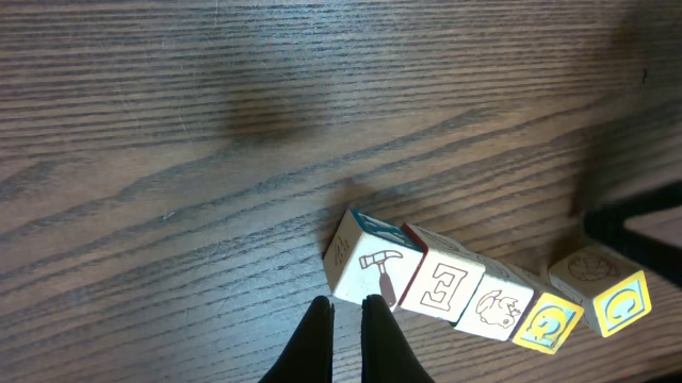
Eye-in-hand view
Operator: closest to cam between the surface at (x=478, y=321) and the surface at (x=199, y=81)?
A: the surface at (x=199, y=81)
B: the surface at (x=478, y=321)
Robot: A
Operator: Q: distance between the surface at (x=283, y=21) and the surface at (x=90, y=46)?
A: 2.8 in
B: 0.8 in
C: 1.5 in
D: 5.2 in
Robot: A
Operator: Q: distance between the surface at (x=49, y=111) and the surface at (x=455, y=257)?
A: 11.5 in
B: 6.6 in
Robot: B
